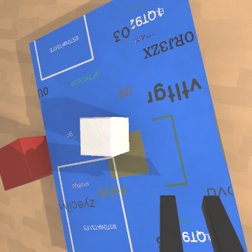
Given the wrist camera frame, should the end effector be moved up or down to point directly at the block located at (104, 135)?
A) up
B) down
A)
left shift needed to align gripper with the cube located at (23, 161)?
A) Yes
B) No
A)
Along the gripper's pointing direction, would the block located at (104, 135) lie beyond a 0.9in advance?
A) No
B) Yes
B)
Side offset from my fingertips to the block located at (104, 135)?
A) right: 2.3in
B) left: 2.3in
B)
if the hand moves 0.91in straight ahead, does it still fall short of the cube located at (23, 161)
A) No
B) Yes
B)
